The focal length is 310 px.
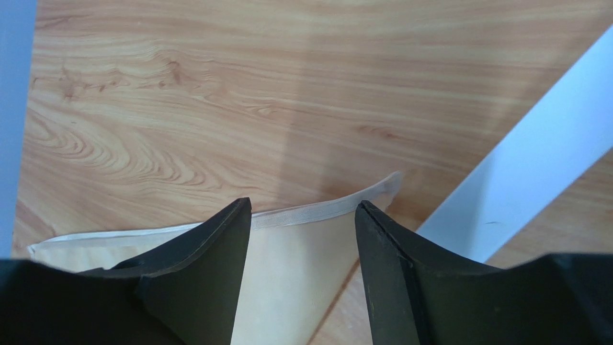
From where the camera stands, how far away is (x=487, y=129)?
0.148m

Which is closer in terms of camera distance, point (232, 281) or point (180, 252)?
point (180, 252)

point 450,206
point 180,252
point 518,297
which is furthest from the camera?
point 450,206

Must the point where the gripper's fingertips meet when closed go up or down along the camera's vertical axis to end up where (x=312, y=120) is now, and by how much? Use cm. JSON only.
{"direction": "up", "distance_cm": 4.9}

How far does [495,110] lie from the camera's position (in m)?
0.147

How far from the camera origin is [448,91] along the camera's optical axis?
15.7 centimetres

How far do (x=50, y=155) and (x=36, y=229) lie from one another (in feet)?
0.333

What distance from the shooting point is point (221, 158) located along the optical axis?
0.766ft

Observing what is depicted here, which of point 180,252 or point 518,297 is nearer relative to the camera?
point 518,297

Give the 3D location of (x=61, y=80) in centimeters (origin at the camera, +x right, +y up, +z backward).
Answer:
(-28.3, 10.7, -35.9)

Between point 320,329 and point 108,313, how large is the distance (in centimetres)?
16.7

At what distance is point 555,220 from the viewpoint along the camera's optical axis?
135 millimetres

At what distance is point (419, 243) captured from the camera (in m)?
0.091

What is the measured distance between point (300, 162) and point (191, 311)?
0.134m

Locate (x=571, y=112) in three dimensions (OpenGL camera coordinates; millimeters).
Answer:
(103, 23, -117)

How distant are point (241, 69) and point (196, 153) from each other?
0.076 meters

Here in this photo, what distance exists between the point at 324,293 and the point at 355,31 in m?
0.159

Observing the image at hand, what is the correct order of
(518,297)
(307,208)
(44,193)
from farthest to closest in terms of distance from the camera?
(44,193) → (307,208) → (518,297)

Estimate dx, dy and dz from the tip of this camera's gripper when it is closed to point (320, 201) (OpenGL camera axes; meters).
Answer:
(0.012, -0.002, -0.043)

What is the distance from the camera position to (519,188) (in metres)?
0.125

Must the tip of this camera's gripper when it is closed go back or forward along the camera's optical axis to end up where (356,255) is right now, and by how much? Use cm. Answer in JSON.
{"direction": "forward", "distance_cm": 3.1}

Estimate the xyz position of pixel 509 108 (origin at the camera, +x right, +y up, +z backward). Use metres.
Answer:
(0.097, 0.030, -0.144)

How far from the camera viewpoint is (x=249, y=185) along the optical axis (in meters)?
0.220

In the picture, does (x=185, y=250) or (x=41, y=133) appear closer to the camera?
(x=185, y=250)

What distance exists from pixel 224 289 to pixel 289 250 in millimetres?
102

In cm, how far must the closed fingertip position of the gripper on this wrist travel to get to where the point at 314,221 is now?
4.7

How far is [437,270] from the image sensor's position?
0.063m
